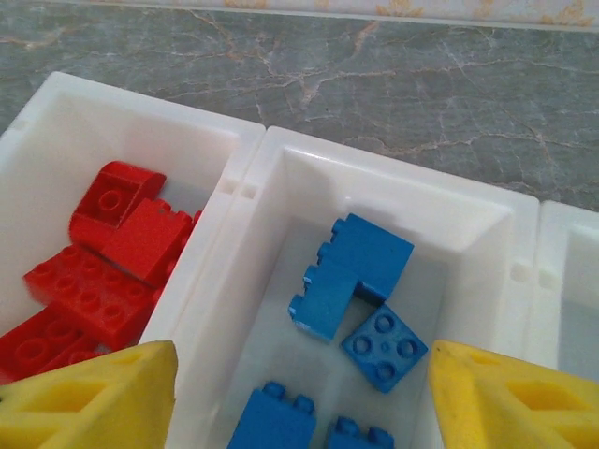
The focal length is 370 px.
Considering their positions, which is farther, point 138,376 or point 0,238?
point 0,238

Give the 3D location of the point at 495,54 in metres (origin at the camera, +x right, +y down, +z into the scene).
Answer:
(0.151, -0.131, 0.285)

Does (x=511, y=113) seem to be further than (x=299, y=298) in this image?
Yes

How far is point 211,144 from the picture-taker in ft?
0.591

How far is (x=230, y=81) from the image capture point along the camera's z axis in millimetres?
284

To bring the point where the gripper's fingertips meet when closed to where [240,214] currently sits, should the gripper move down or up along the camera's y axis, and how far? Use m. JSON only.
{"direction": "up", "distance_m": 0.038}

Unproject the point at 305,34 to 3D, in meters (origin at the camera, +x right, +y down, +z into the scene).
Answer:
(0.002, -0.155, 0.301)

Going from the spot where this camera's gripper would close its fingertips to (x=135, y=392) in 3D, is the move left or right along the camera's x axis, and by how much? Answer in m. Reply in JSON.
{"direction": "left", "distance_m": 0.033}

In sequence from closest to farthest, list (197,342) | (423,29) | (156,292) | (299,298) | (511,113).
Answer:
(197,342), (299,298), (156,292), (511,113), (423,29)

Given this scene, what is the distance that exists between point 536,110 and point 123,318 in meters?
0.301

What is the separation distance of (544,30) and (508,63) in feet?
0.160

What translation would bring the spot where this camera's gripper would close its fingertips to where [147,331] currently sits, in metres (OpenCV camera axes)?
(-0.058, 0.006, 0.042)

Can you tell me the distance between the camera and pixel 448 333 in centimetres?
18.2

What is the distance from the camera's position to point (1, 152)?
17.0 centimetres

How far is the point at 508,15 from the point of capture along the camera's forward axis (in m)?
0.321

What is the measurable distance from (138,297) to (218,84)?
6.85 inches

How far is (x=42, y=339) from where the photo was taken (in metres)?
0.191

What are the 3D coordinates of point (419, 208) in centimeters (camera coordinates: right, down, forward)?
(5.5, -0.6, 17.1)

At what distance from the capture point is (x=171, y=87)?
284mm

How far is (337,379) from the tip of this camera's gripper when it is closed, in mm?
115

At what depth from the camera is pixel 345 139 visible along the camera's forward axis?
258 mm

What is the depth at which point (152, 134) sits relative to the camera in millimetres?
191

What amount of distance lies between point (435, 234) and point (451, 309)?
0.040 m

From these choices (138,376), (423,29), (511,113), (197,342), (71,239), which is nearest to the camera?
(138,376)

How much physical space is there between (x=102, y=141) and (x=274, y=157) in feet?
0.385

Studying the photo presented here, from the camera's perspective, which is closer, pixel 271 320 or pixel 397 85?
pixel 271 320

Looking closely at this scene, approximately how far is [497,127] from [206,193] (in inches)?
8.13
